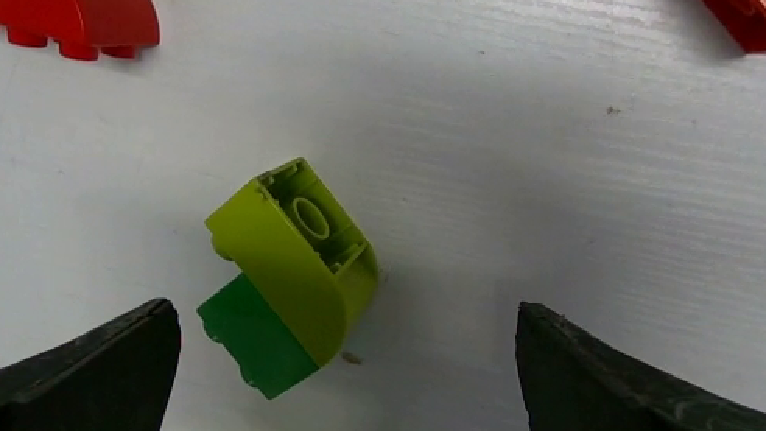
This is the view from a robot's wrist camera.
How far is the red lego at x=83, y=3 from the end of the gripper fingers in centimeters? 9.7 cm
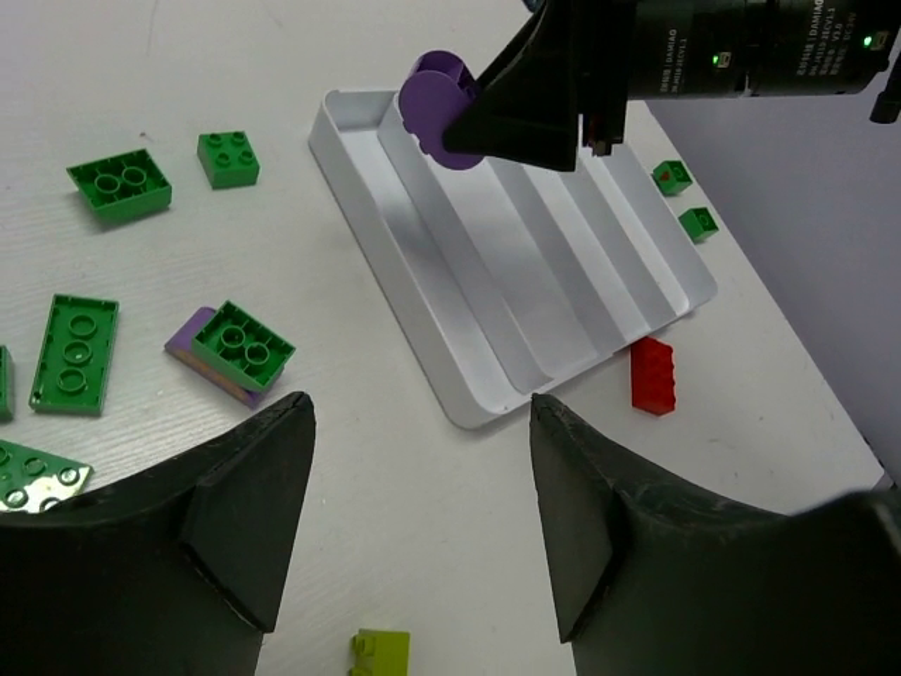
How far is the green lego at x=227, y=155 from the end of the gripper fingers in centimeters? 29.8 cm
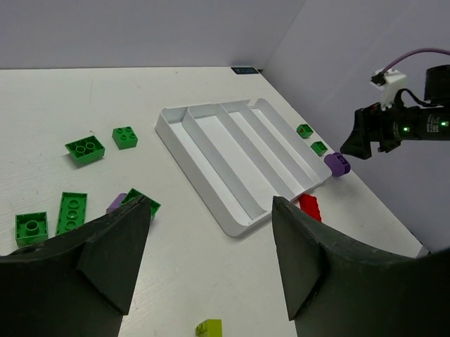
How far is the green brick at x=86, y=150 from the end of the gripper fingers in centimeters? 34.3 cm
